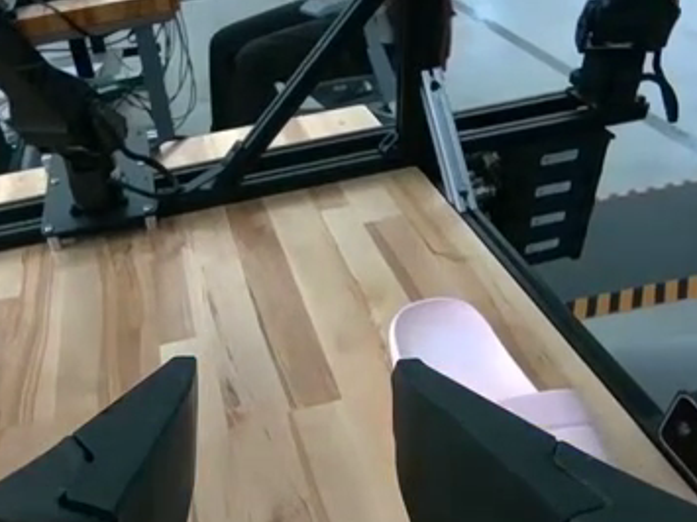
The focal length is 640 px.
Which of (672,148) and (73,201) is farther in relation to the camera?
(672,148)

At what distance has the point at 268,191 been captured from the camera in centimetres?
72.7

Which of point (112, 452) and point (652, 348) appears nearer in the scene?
point (112, 452)

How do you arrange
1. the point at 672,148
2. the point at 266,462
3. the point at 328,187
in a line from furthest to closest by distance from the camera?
1. the point at 672,148
2. the point at 328,187
3. the point at 266,462

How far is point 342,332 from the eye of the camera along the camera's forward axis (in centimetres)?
54.6

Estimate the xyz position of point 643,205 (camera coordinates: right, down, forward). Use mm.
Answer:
(953, -182, 2274)

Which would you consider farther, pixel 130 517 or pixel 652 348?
pixel 652 348

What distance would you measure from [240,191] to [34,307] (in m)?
0.259

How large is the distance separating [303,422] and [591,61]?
57.5 cm

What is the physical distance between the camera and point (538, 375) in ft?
1.656

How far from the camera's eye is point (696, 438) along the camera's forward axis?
417mm

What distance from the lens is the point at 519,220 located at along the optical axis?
850 millimetres

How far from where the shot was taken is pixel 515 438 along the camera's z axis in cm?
7.7

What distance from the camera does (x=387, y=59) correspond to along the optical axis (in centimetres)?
71.3

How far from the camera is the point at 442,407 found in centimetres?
8.5

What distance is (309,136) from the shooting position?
817mm

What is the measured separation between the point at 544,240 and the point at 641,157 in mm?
1956

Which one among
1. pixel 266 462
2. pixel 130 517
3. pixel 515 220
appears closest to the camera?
pixel 130 517

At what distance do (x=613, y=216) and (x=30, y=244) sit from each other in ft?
6.452

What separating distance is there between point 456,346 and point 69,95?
424mm

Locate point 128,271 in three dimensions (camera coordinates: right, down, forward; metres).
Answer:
(-0.224, 0.011, 0.623)

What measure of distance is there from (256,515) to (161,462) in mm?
364

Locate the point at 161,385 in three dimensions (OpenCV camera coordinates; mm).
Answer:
(-27, 18, 89)
